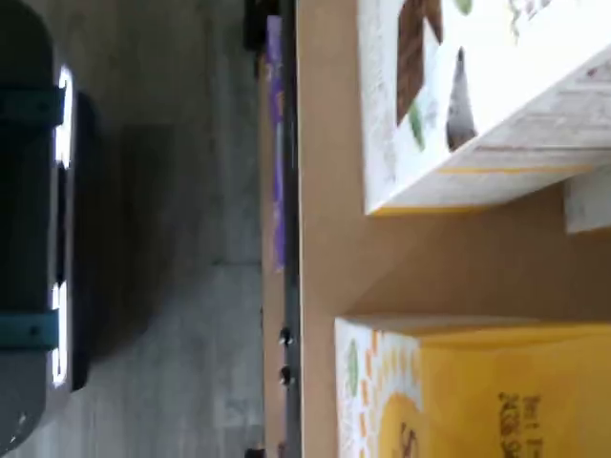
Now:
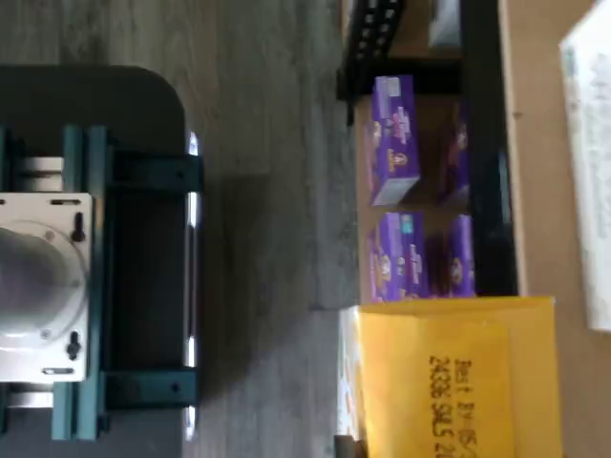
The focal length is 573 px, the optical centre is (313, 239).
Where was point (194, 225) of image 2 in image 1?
[66, 166]
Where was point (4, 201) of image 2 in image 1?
out of view
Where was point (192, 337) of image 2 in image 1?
[64, 281]
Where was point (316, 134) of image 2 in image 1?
[222, 84]
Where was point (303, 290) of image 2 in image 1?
[206, 245]
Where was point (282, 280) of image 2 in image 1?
[184, 234]
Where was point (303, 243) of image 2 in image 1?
[207, 197]
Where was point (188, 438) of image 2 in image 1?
[57, 386]
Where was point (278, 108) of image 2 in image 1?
[182, 56]
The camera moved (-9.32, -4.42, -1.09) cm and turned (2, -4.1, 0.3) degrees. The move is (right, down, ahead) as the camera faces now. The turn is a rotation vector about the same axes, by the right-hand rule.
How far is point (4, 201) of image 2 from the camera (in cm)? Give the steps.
In image 1: out of view, so can't triangulate
Depth by eye: about 59.8 cm
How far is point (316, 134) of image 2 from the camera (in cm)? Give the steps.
In image 1: (222, 84)
Lens distortion: small
Without the rotation = (222, 84) rotated by (-2, 4.1, -0.3) degrees = (264, 107)
Parallax in x = 264 - 316 = -52 px
Pixels from centre = 264 - 313 = -49 px
Depth = (focal length * move right - pixels from centre * move ahead) / parallax = (573 * (-9.32) - (-49) * (-1.09)) / (-52) = (-5340.36 - 53.41) / (-52) = -5393.77 / (-52) = 103.7 cm
